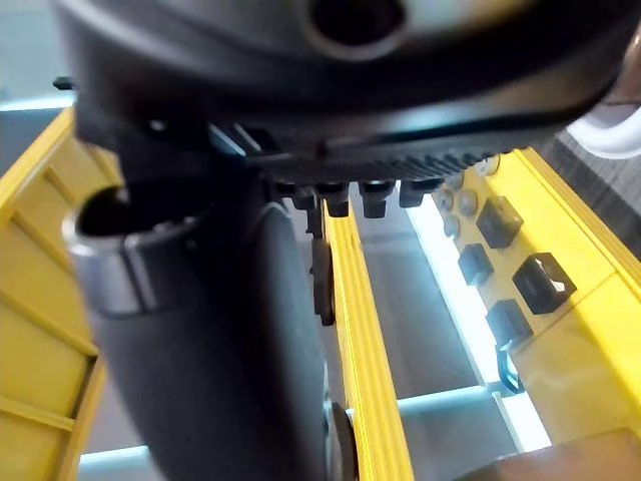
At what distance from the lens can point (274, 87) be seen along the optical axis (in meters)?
0.05

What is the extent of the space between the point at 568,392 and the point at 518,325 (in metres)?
0.18

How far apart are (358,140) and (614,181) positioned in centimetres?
97.8

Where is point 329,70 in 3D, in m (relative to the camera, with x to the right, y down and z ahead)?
(0.000, -0.026, 0.045)

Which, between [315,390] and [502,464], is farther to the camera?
[502,464]

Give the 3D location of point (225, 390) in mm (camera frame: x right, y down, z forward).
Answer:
(-17, 25, 52)

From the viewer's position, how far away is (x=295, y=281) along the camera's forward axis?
0.205 ft

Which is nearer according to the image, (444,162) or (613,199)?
(444,162)

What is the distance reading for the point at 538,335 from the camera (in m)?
0.72

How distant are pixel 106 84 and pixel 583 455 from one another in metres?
0.78

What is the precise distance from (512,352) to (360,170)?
3.092 feet

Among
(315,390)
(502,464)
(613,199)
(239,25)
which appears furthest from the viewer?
(613,199)

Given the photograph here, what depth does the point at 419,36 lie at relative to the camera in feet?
0.14

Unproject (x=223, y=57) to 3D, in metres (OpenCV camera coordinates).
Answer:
(-0.015, -0.027, 0.044)

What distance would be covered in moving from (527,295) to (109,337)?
32.61 inches

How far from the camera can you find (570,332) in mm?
639

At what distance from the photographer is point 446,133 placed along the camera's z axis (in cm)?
5.6

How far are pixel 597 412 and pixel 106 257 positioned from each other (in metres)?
0.85

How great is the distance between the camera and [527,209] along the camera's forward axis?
2.371 ft

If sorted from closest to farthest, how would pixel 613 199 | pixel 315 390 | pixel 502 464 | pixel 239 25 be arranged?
pixel 239 25
pixel 315 390
pixel 502 464
pixel 613 199

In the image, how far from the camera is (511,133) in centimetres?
5.6

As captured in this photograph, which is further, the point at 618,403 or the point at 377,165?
the point at 618,403

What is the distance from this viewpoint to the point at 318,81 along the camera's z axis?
0.05 meters
